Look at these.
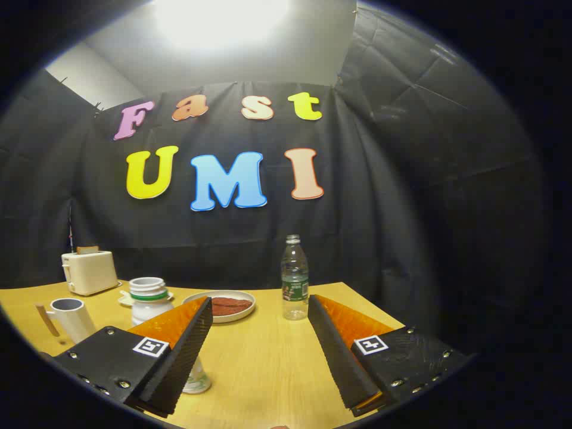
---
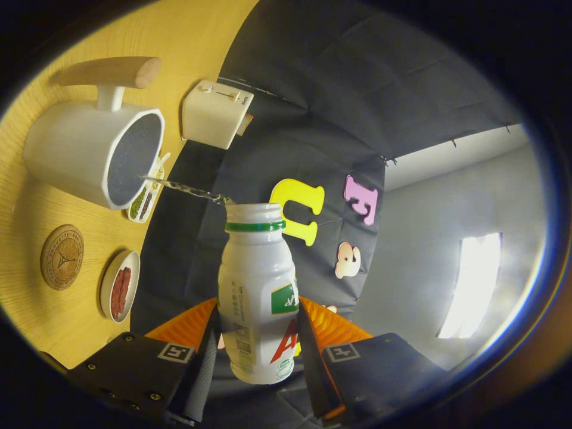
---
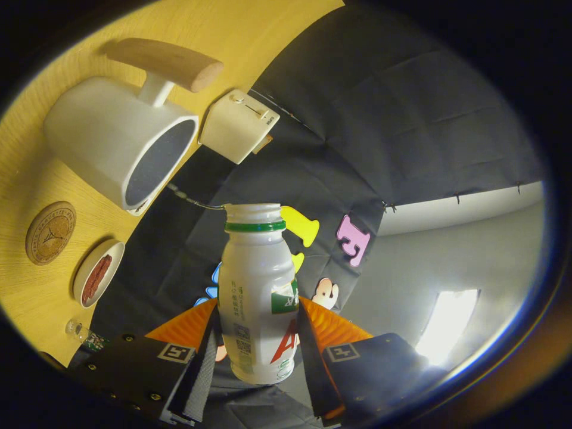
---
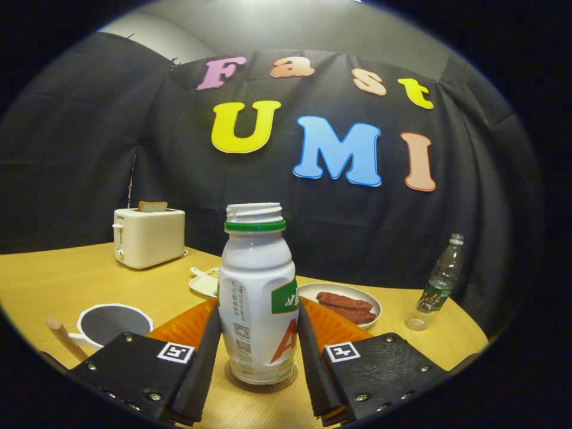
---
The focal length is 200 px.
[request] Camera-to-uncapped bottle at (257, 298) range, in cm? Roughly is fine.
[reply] Approx. 9 centimetres
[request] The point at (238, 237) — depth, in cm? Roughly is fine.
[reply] Approx. 10 centimetres
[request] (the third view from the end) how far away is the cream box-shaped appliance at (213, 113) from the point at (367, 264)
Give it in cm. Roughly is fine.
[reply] Approx. 104 centimetres
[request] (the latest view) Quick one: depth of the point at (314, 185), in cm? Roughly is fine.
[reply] Approx. 61 centimetres
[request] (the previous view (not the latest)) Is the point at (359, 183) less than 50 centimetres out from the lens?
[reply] No
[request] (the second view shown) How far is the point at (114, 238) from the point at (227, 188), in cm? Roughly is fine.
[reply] Approx. 46 centimetres
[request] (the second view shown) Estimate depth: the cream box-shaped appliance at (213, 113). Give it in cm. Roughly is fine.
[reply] Approx. 36 centimetres
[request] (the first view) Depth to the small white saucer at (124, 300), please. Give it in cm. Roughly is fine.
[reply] Approx. 35 centimetres
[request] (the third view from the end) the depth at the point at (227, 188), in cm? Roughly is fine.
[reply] Approx. 67 centimetres
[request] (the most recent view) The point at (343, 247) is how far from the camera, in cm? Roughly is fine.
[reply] Approx. 60 centimetres
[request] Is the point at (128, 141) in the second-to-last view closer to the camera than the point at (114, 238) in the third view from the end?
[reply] Yes
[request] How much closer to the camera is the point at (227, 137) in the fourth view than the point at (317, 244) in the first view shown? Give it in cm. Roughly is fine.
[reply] 12 centimetres
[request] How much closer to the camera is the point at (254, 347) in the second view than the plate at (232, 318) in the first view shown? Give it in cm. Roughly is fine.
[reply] 24 centimetres
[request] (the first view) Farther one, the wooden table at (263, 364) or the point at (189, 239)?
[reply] The point at (189, 239)
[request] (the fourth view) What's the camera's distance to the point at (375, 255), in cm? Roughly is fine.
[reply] Approx. 59 centimetres
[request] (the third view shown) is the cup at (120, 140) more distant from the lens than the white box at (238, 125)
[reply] No
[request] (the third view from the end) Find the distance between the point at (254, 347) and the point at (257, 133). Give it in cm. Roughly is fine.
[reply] Approx. 79 centimetres
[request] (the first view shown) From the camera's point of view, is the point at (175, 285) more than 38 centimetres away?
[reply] Yes
